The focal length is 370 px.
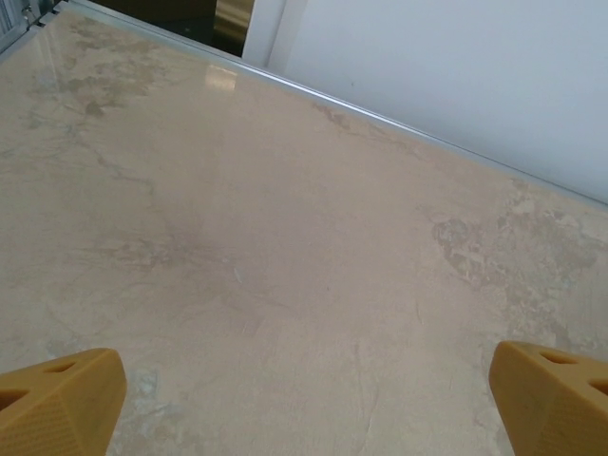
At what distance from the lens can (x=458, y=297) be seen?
1.179 ft

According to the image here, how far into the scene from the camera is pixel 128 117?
35.1cm

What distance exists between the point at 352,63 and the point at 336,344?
0.367 meters

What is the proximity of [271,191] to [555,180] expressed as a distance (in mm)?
503

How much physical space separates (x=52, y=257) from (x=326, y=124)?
0.307 metres

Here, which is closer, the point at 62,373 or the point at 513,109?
the point at 62,373

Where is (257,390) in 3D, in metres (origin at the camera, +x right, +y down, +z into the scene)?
(-0.029, 0.115, 0.256)

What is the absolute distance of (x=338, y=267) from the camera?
0.334 m

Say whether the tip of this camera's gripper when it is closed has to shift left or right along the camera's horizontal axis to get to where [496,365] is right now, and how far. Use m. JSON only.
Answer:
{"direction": "right", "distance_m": 0.048}

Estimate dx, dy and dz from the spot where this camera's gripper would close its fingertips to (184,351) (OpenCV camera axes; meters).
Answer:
(-0.081, 0.053, 0.162)

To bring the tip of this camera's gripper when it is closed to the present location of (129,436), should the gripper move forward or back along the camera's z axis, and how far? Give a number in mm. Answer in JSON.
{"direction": "forward", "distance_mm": 126}

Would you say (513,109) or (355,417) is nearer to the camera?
(355,417)

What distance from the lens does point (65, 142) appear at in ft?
1.033

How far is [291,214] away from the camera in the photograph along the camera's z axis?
0.350 metres

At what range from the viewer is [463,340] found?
33.4cm

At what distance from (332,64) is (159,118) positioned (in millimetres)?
249

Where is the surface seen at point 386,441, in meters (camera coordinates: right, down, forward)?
(0.062, 0.156, 0.265)

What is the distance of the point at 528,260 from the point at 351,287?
239mm

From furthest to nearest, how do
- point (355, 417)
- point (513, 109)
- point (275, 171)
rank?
point (513, 109), point (275, 171), point (355, 417)

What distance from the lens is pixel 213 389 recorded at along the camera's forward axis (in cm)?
24.8

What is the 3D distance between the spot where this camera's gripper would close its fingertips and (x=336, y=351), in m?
0.209

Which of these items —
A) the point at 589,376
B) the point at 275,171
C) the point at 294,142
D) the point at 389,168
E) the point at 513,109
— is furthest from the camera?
the point at 513,109

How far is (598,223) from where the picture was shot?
514 mm

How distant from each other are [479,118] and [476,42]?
0.375ft

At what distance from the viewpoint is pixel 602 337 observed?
0.394 m

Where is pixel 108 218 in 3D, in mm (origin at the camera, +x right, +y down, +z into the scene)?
(-151, -6, 290)

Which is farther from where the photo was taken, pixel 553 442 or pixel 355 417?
pixel 355 417
